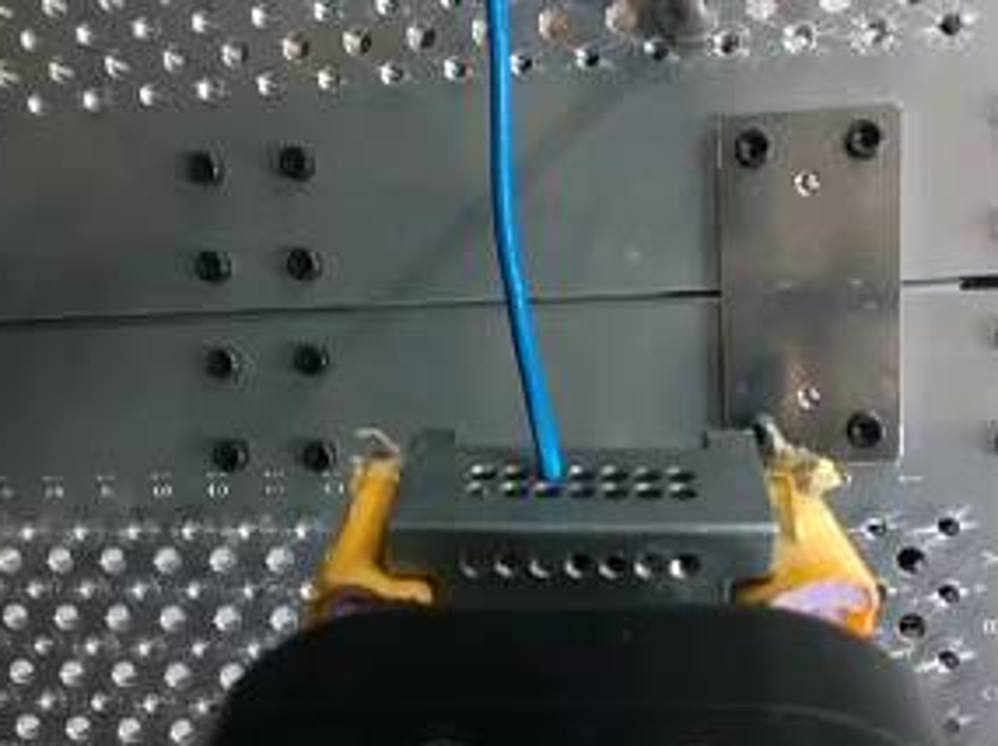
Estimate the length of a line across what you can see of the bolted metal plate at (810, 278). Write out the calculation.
True size ~ 5.0 cm
Edges: (723, 283), (898, 283)
Apparent size = 898 - 723 = 175 px
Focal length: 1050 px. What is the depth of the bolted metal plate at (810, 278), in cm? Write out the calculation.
Depth = focal length * true size / apparent size = 1050 * 5.0 / 175 = 30.0 cm
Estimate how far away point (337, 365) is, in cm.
33.8
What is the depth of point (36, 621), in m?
0.368
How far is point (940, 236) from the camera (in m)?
0.305
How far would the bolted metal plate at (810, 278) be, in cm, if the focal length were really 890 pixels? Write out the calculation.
Depth = focal length * true size / apparent size = 890 * 5.0 / 175 = 25.4 cm
